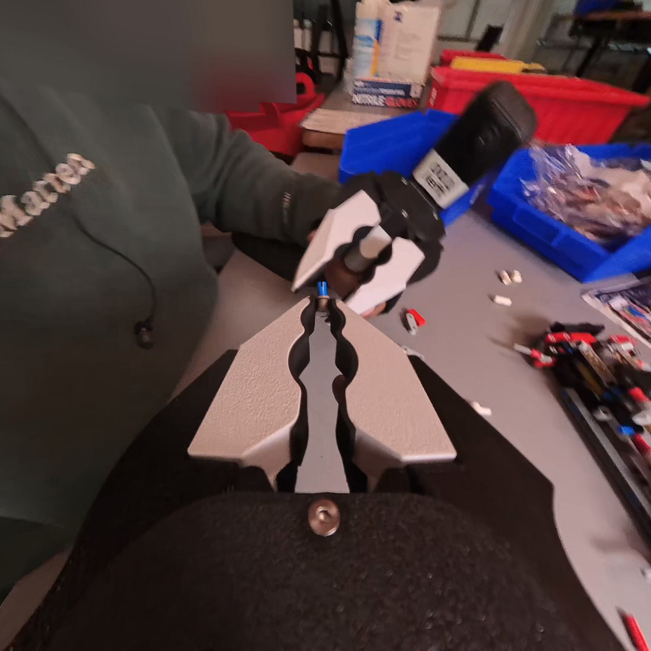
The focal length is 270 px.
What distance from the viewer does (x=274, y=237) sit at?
373 mm

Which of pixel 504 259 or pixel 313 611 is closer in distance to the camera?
pixel 313 611

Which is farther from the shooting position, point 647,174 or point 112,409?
point 647,174

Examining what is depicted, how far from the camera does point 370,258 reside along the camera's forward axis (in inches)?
9.22

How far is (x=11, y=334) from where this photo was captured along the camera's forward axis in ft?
0.45

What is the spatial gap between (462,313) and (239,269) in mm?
276

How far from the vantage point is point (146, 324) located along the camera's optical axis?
0.21 metres

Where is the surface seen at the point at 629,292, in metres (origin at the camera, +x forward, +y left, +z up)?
(0.356, -0.397, 0.043)

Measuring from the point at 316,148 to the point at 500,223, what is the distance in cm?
46.3

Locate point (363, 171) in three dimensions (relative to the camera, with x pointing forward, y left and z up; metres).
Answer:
(0.507, -0.070, 0.287)

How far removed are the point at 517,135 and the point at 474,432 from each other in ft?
0.62

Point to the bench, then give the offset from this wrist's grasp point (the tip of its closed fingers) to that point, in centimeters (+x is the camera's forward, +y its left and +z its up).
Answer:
(458, 370), offset (11.0, -12.8, -5.7)

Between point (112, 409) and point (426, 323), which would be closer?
point (112, 409)

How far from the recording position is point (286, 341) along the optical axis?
10.0 cm

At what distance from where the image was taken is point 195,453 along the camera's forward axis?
64mm

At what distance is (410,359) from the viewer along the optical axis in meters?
0.09

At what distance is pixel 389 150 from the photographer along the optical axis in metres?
0.54

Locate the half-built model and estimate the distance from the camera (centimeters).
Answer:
[598, 362], 23.4 centimeters

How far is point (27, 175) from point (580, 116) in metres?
0.92

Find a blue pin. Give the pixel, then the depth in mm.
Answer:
(320,289), 147 mm
